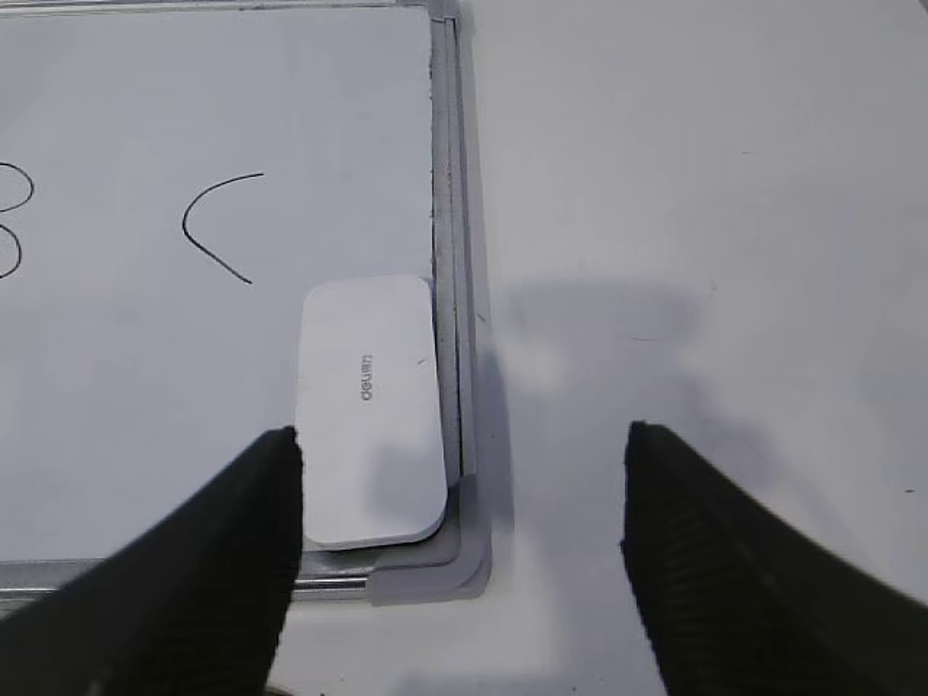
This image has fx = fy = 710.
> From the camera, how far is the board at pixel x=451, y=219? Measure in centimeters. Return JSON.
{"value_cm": 40.1}
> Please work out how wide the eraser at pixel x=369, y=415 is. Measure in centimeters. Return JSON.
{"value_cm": 6.0}
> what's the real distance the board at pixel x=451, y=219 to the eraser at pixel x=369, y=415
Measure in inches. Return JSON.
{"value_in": 5.8}
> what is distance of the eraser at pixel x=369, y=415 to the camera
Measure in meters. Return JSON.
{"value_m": 0.294}
